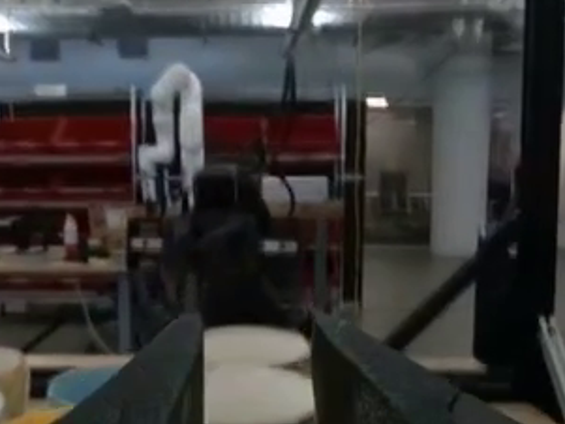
What's the camera depth reading for point (374, 53)? Answer in m. Number only. 5.17
What distance is point (274, 111) from the camera at? Answer in m. Number only. 4.52
Point (74, 77) is how far from the camera? Answer in m. Number only. 4.75
depth from camera for point (404, 83)
Answer in m. Number only. 5.24
How much is the distance from point (404, 83) to point (74, 77)? Answer in m. Number only. 2.70
What distance is point (455, 158) from the camera at? Answer in m. Number only. 5.29
Which is the more faraway one, point (419, 396) or point (106, 312)? point (106, 312)
How far off is point (419, 396) from point (274, 111)? Answer in m. Number only. 4.51
